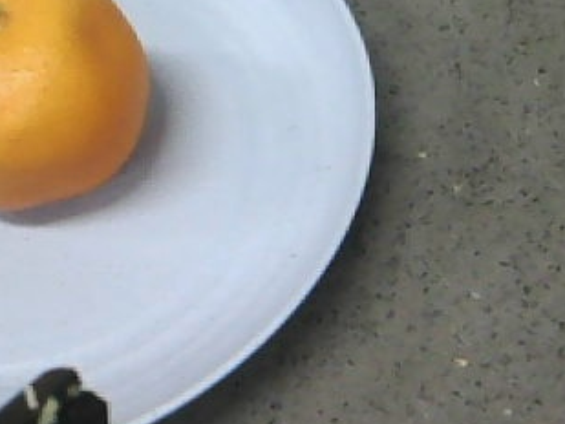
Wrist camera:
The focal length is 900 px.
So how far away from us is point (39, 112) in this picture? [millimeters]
It's 242 mm away.
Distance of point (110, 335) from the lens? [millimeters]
Close to 262 mm.
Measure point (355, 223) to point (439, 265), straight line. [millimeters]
Looks like 30 mm.
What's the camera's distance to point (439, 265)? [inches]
It's roughly 10.8 in from the lens.
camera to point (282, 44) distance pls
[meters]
Maybe 0.307 m.
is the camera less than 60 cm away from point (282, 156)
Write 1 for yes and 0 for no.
1
